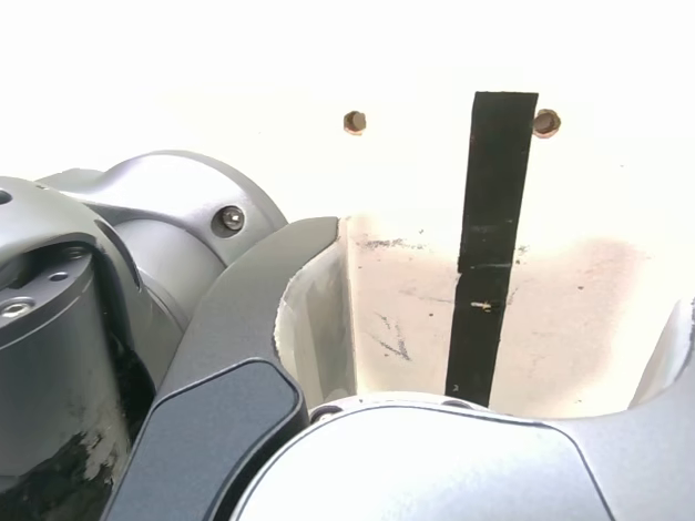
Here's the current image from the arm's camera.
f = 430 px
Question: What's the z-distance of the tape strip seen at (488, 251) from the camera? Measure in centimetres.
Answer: 17 centimetres

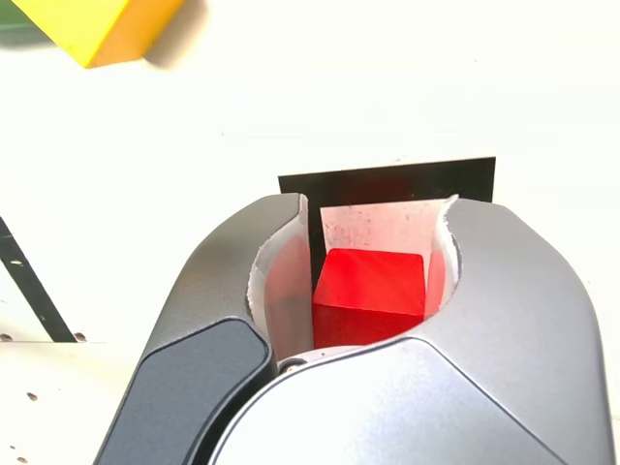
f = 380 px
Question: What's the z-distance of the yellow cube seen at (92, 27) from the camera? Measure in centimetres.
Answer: 12 centimetres

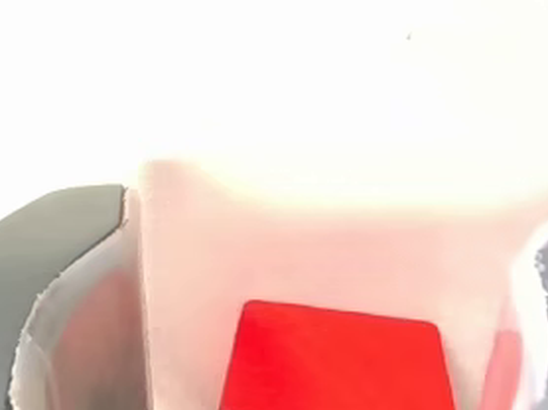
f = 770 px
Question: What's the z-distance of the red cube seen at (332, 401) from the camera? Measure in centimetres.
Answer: 14 centimetres

